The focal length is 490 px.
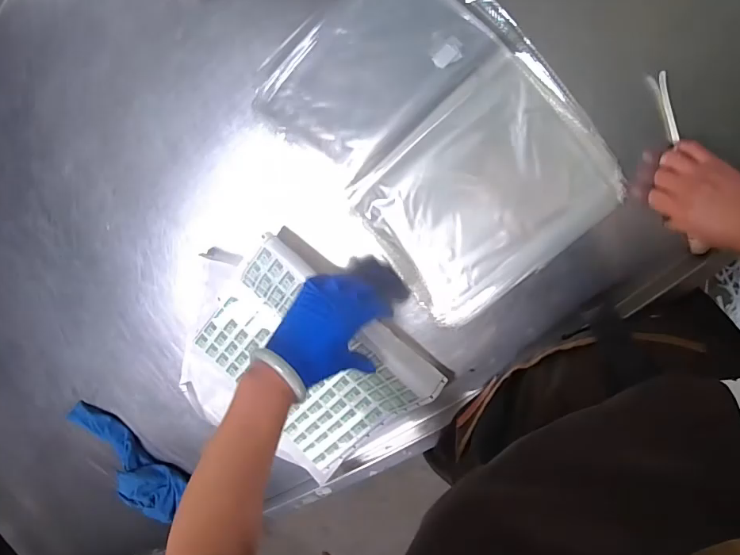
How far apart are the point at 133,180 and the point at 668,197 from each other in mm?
599

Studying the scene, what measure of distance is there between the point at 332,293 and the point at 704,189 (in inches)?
14.14

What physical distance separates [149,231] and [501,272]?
0.421 m

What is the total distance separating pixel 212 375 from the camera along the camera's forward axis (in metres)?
0.601

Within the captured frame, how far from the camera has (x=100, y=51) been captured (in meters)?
0.511

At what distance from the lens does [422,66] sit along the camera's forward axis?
1.472 ft

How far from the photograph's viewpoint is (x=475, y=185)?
1.538 feet

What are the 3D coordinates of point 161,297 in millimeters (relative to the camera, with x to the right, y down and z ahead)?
(-269, 26, 591)

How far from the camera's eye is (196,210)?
554 mm

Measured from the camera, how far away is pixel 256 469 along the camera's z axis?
14.86 inches

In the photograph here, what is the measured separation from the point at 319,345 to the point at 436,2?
35.4 cm

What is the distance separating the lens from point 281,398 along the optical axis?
0.408m

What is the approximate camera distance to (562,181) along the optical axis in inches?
17.63

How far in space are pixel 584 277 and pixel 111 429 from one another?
27.45 inches

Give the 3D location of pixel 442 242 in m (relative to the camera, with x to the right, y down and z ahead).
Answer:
(0.073, -0.036, 0.487)

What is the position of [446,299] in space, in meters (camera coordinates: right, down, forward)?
(0.078, 0.022, 0.499)

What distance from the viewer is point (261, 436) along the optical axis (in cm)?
38.8

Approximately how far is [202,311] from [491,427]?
37.6cm
